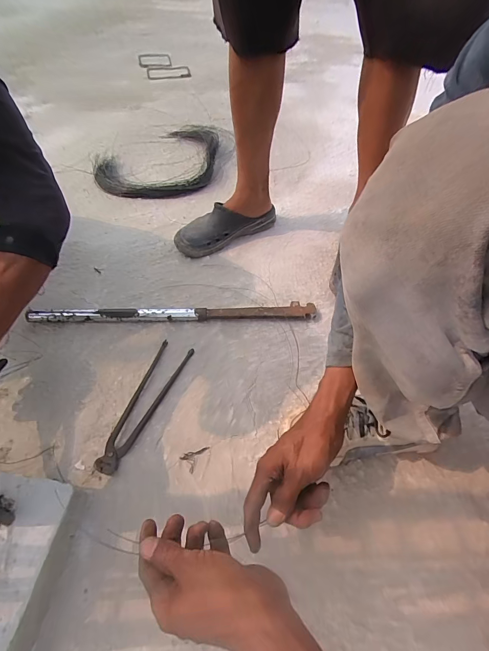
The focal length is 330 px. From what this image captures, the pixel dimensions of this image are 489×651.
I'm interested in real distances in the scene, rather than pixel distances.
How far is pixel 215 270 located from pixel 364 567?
0.616 m

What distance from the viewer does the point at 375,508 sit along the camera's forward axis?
0.467 metres

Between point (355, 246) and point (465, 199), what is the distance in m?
0.063

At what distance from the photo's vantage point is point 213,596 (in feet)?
0.858

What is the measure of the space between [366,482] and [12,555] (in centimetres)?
45.8

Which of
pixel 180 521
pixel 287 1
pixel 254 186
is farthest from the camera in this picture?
pixel 254 186

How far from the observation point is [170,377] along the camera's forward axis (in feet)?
1.966

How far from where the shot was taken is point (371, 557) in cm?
43.3

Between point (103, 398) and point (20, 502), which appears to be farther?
point (103, 398)

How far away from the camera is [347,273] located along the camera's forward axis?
0.221m

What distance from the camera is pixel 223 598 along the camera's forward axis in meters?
0.259

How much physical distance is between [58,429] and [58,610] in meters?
0.239

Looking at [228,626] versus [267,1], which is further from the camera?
[267,1]

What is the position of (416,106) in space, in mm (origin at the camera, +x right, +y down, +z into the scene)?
(294, -375, 571)

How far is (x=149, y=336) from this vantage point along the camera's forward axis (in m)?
0.667

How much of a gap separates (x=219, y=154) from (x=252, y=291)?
2.160ft

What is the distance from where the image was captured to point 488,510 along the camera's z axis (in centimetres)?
46.8

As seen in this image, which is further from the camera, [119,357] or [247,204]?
[247,204]

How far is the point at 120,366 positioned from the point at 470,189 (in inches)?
23.35

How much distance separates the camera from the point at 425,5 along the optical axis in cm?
43.2

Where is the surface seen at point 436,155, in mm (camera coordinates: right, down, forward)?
(88, -78, 153)

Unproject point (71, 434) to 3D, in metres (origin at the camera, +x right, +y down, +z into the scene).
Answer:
(-0.277, 0.175, 0.537)

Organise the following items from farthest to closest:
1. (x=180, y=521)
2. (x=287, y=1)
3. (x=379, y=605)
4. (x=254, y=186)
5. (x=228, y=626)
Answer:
(x=254, y=186) → (x=287, y=1) → (x=379, y=605) → (x=180, y=521) → (x=228, y=626)
